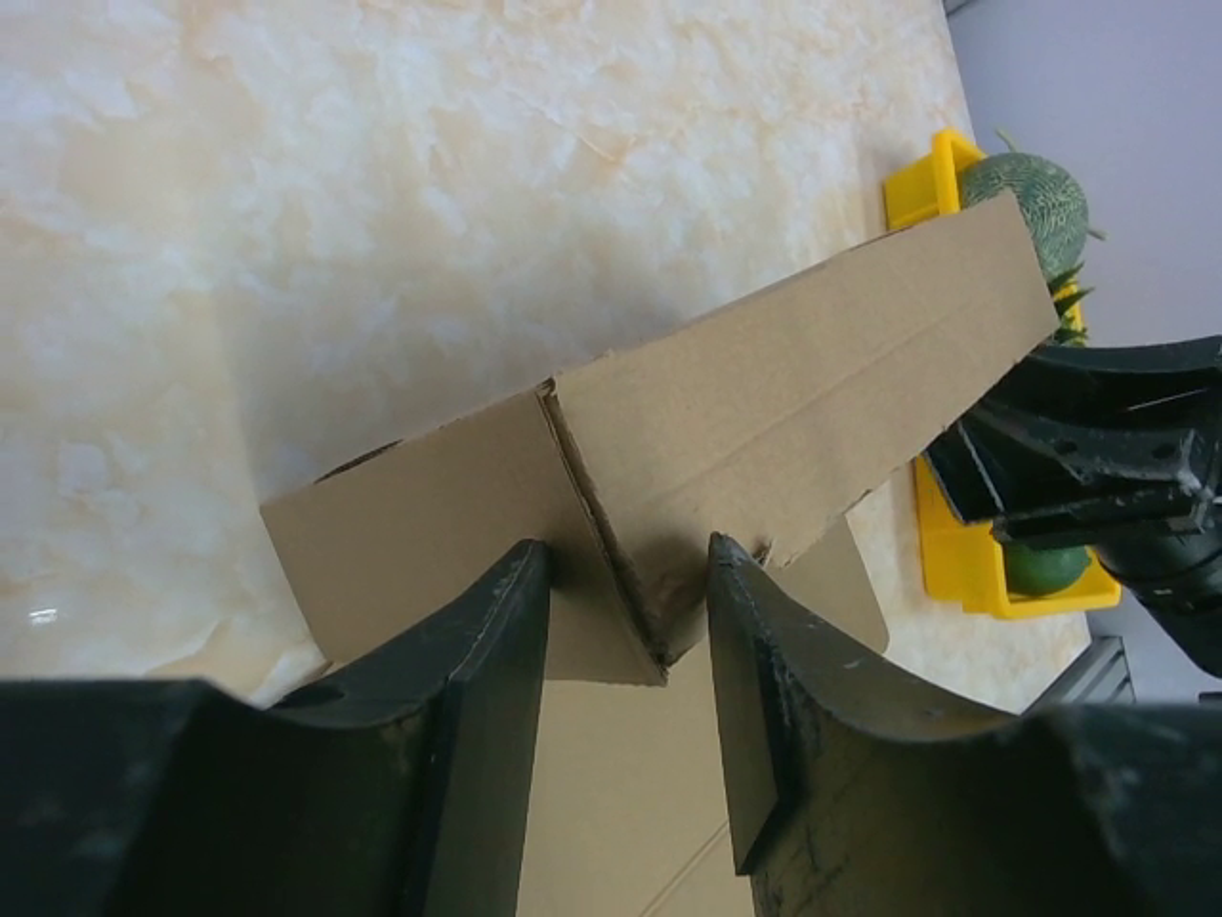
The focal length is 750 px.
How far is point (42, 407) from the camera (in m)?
0.230
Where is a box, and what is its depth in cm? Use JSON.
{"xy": [749, 425], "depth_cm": 16.7}
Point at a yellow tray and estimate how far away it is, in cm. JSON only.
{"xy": [961, 554], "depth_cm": 53.0}
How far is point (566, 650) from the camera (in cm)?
15.7
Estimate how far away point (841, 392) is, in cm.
19.4
